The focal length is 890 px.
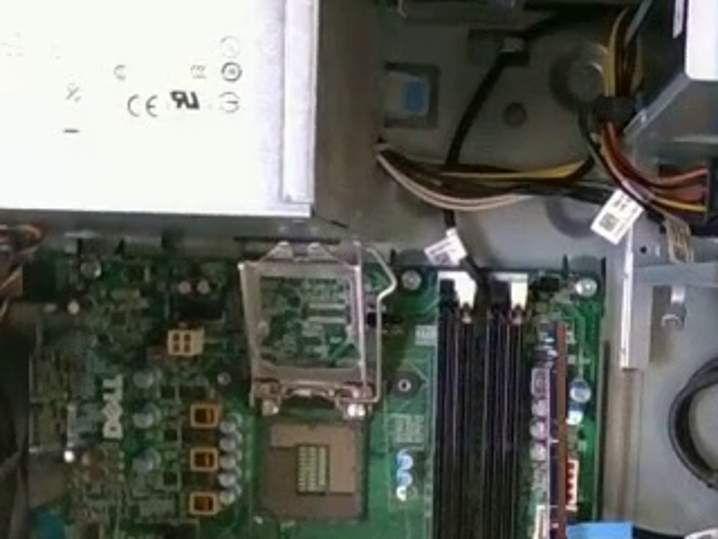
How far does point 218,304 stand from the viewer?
1.241ft

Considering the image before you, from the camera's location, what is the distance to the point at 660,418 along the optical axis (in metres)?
0.37

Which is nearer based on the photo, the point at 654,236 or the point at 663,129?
the point at 663,129

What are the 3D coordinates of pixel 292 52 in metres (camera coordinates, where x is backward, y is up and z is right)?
(-0.230, 0.053, -0.015)

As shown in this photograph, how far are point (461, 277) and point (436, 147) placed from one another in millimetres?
58

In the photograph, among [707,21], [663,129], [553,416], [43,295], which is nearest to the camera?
[707,21]

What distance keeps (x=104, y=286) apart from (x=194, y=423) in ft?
0.22

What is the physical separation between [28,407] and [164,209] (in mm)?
143

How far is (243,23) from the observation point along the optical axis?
9.14 inches

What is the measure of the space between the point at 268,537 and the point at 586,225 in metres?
0.19

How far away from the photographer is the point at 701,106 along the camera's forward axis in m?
0.24

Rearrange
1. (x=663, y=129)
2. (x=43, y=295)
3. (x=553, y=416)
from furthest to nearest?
1. (x=43, y=295)
2. (x=553, y=416)
3. (x=663, y=129)

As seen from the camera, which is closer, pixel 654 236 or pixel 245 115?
pixel 245 115

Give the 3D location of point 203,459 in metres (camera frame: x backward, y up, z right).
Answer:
(-0.375, -0.079, -0.064)

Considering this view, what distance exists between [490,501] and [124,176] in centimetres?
20.2

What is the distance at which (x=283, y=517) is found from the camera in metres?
0.37

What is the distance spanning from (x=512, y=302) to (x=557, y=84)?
0.315 ft

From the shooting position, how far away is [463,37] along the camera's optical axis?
0.38m

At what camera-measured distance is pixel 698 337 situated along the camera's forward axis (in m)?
0.36

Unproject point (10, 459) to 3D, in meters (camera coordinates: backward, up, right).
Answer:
(-0.329, -0.068, -0.122)

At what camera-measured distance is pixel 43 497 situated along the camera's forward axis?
383mm

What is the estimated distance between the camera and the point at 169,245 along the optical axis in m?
0.39

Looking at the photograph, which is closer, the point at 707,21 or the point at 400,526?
the point at 707,21
